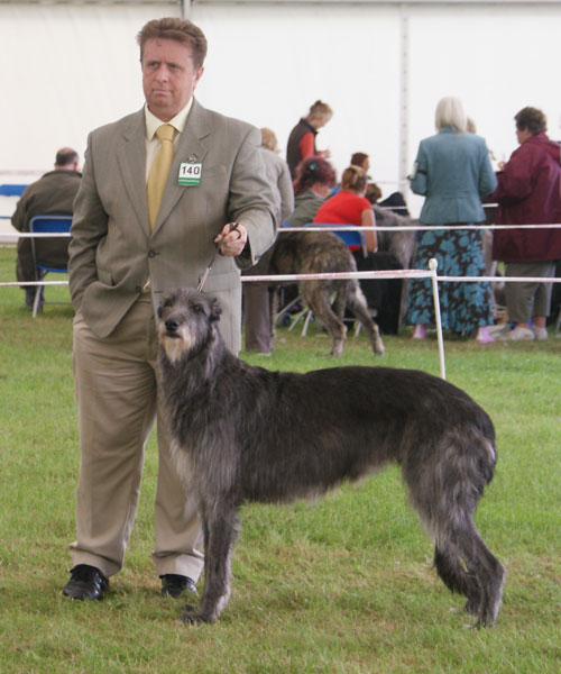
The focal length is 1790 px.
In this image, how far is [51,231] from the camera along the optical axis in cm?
2001

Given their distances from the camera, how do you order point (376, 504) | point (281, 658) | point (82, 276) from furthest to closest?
point (376, 504) > point (82, 276) > point (281, 658)

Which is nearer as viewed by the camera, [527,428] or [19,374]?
[527,428]

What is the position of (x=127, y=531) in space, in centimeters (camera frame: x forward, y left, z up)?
(740, 63, -80)

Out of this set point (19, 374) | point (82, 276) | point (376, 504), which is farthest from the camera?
point (19, 374)

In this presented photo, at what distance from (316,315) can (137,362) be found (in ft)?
32.1

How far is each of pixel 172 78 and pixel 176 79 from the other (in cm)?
2

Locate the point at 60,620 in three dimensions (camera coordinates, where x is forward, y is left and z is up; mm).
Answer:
(6574, 810, -1041)

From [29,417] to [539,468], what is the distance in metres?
3.90

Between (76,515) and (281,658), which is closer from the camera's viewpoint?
(281,658)

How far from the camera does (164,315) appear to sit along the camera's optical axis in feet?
20.3

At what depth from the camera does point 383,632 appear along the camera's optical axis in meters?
6.35

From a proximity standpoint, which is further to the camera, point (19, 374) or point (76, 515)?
point (19, 374)

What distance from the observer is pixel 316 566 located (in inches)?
301

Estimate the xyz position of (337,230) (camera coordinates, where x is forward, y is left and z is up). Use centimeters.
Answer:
(1789, -57, 106)

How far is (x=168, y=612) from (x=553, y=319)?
45.0 feet

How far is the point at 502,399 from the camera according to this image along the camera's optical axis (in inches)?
518

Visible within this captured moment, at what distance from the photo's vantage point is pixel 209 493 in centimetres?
652

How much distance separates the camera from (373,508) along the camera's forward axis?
886 cm

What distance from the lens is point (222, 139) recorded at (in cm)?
671

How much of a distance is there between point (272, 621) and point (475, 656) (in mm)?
976

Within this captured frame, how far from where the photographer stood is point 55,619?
662 centimetres

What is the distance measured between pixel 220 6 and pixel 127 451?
22.8m
